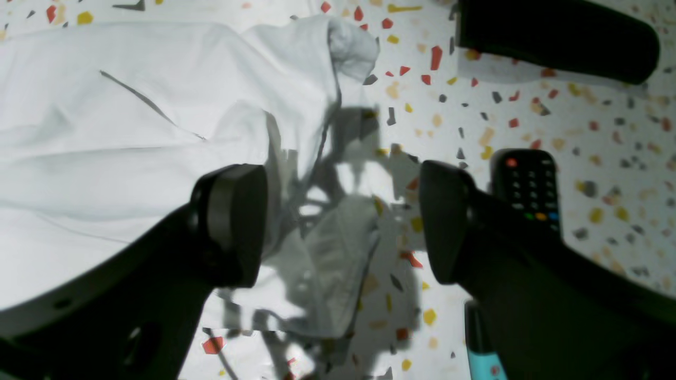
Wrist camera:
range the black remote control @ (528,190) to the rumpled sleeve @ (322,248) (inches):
6
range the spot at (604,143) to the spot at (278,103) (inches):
11
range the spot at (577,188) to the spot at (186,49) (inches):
13
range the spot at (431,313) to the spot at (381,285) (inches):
2
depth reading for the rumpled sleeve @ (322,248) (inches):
9
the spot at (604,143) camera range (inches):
10
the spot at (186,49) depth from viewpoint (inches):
9
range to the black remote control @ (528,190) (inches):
9
